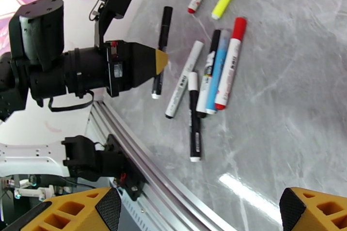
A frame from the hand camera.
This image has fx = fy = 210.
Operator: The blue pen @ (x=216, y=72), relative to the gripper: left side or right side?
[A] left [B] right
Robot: [B]
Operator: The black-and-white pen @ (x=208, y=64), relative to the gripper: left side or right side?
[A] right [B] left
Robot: [A]
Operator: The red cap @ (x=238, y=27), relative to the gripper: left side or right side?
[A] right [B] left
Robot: [A]
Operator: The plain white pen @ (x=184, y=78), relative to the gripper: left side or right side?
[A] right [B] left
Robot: [B]
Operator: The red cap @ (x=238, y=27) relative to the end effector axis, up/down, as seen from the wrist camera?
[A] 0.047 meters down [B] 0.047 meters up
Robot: [B]
